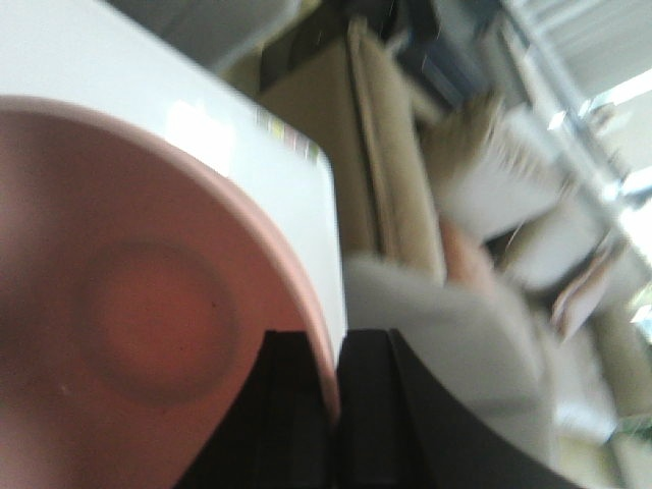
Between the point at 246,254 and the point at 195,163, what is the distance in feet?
0.148

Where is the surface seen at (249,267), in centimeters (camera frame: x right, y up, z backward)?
(-2.3, -1.0, -14.1)

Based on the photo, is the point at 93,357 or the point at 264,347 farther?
the point at 93,357

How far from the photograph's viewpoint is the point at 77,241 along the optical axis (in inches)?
5.85

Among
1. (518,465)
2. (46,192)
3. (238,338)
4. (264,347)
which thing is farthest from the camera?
(238,338)

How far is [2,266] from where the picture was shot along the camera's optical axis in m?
0.139

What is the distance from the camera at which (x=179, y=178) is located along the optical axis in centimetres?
12.7

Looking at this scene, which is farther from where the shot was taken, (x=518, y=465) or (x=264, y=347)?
(x=264, y=347)

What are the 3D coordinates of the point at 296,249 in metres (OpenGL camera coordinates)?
(-0.047, -0.022, -0.710)

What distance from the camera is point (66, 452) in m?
0.151

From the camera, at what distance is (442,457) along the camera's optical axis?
6.8 cm

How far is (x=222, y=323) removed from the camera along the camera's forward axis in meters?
0.158

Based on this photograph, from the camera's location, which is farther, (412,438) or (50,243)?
(50,243)

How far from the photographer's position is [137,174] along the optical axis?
0.128 metres

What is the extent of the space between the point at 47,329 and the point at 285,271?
0.100 meters

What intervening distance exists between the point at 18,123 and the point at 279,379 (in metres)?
0.080

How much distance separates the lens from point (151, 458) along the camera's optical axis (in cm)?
15.4

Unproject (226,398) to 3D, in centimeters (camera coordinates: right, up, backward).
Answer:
(-3.2, -5.2, -15.7)

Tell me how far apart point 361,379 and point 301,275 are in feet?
0.078

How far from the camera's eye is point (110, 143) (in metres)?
0.118

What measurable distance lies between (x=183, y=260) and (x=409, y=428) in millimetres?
99

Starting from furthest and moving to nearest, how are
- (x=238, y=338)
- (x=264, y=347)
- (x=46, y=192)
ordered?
(x=238, y=338) → (x=46, y=192) → (x=264, y=347)

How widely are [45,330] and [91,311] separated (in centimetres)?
1.4
